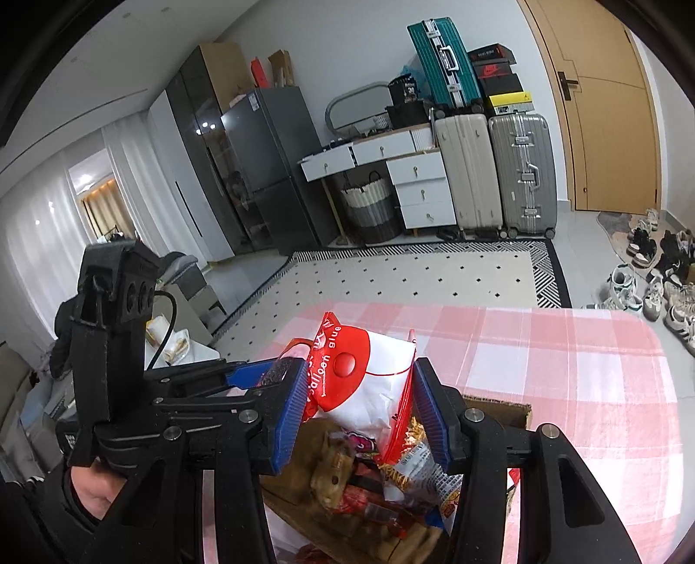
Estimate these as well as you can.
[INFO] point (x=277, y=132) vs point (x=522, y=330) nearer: point (x=522, y=330)
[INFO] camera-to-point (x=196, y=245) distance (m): 2.86
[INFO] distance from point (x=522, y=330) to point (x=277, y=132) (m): 2.03
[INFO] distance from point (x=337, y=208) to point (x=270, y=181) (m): 0.60
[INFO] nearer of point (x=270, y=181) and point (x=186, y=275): point (x=186, y=275)
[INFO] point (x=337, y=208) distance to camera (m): 2.08
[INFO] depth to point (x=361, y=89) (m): 1.57
